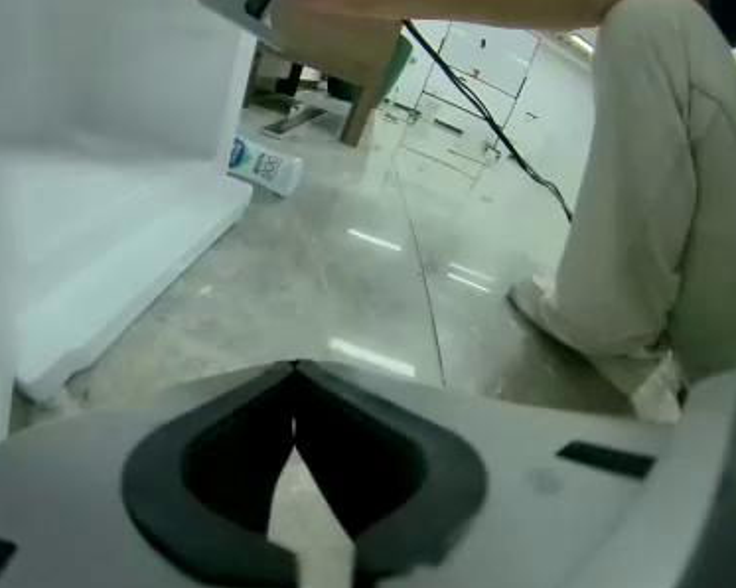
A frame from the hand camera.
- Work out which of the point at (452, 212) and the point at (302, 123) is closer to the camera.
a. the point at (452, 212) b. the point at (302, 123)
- a
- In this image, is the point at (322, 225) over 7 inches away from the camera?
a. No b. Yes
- b
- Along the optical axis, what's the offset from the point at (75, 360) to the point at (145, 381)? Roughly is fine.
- 2 inches
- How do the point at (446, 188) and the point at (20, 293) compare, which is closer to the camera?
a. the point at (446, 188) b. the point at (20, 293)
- b
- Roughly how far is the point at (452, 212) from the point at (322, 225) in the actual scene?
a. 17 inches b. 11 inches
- a
